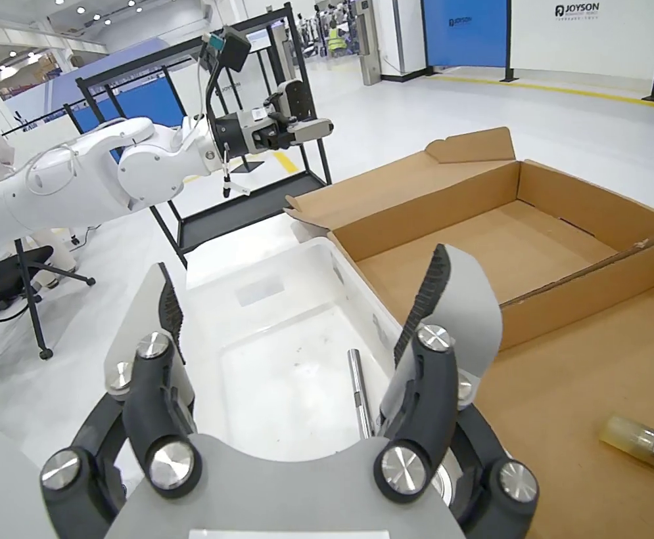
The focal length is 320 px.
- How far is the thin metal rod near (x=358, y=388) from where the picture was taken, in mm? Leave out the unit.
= 331
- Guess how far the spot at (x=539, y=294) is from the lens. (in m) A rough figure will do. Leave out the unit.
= 0.30
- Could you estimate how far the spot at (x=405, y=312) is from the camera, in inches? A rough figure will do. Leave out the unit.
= 16
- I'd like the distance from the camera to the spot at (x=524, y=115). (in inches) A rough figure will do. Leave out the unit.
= 93
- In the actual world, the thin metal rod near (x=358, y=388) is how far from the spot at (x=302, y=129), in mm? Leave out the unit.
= 307
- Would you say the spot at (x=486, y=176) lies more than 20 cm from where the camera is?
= Yes
